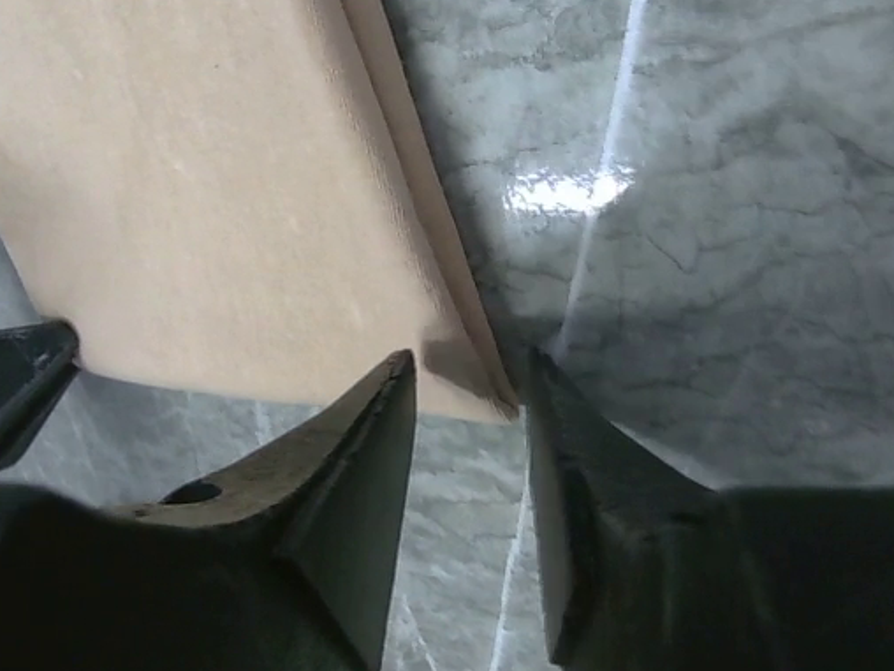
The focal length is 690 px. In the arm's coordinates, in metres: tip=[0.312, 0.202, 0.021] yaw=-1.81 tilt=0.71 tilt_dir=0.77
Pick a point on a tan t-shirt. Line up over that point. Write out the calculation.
Tan t-shirt: pixel (183, 164)
Where the gripper would land: (476, 364)
Offset right in the image ≈ -0.097 m
Offset up in the image ≈ 0.026 m
Image right, in the arm's axes = (cos(yaw), sin(yaw)) = (cos(-1.81), sin(-1.81)) = (-0.237, -0.972)
Image up, in the arm's axes = (-sin(yaw), cos(yaw)) = (0.972, -0.237)
Move = offset right × image right + offset up × image up = -0.097 × (-0.237, -0.972) + 0.026 × (0.972, -0.237) = (0.048, 0.088) m
New position = tip + move = (0.312, 0.202) + (0.048, 0.088) = (0.360, 0.290) m
Length of the move = √(0.048² + 0.088²) = 0.100 m
Already lined up (within 0.02 m)? 0.100 ≥ 0.02, so no
